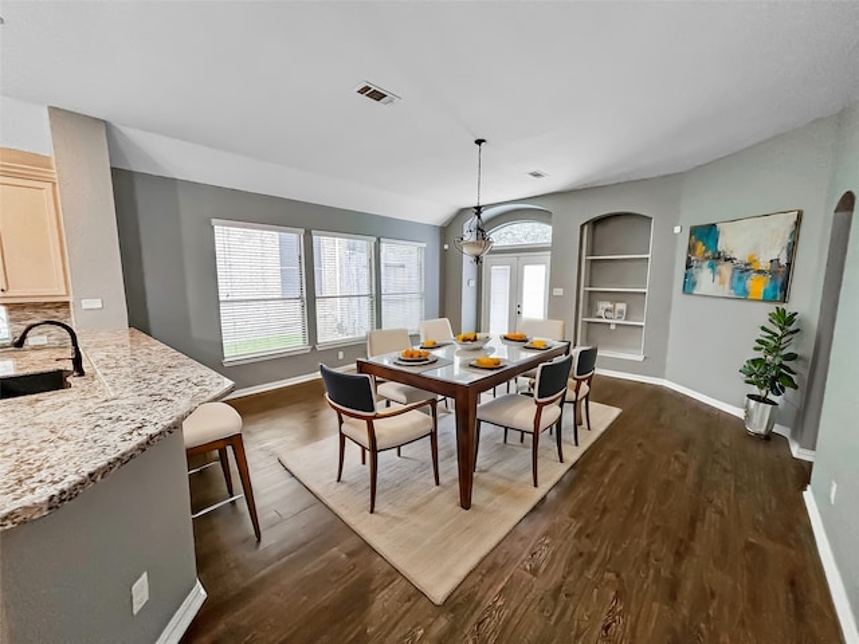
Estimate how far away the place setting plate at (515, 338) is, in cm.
349.2
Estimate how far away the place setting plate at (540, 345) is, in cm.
318.5
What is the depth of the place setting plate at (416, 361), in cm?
265.0
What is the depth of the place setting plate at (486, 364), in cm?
249.1
